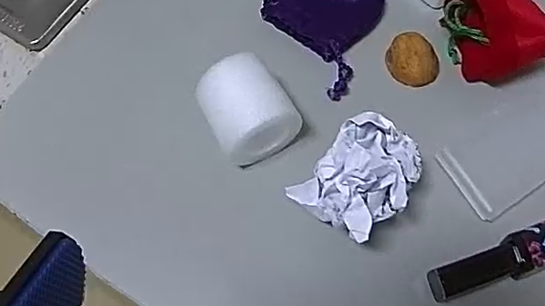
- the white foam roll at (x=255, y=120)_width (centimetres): 4.2
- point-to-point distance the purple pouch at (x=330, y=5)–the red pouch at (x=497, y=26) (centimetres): 10.7
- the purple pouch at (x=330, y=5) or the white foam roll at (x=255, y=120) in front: white foam roll
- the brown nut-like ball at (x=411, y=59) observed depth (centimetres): 33.2
